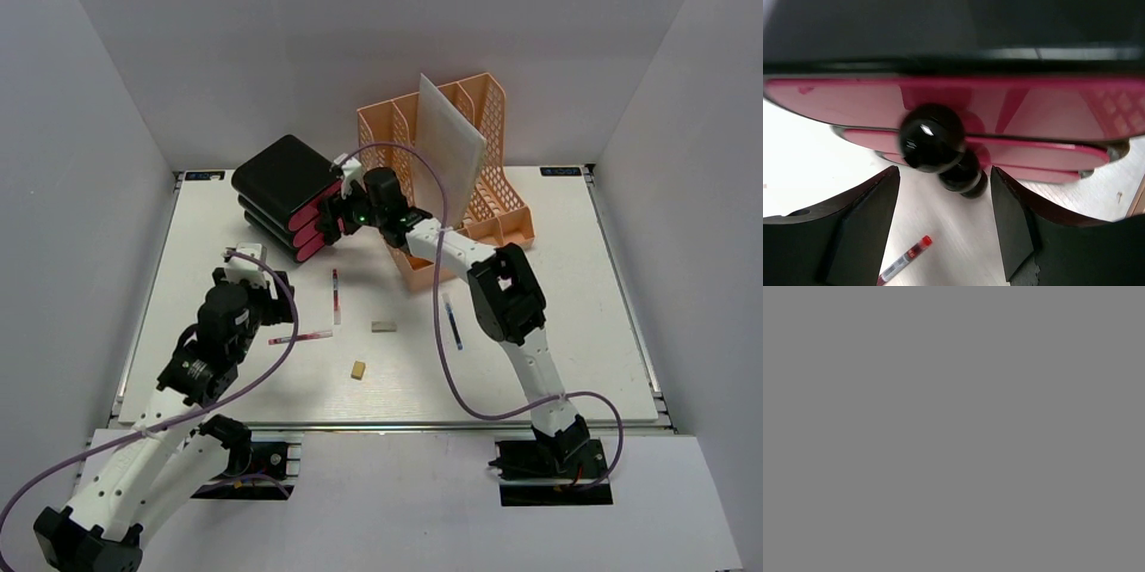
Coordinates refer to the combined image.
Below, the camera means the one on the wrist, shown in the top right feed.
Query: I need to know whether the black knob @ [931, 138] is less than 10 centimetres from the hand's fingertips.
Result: Yes.
